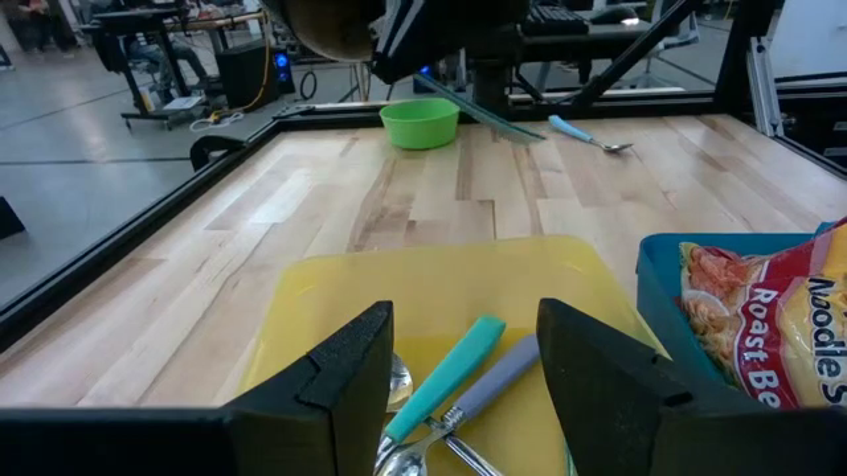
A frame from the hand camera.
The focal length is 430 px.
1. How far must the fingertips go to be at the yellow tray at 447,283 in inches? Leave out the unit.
6.4
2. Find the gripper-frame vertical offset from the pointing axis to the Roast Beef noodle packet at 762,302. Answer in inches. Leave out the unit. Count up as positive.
-1.2
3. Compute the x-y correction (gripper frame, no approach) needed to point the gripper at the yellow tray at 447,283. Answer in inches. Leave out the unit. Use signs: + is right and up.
(0.1, -2.4)
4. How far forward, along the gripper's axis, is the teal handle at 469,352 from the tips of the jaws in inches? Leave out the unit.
4.8
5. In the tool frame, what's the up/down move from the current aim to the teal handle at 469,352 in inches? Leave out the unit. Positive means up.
-3.7
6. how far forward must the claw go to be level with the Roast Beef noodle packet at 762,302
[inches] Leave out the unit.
2.6
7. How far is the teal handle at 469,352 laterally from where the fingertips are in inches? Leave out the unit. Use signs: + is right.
0.6
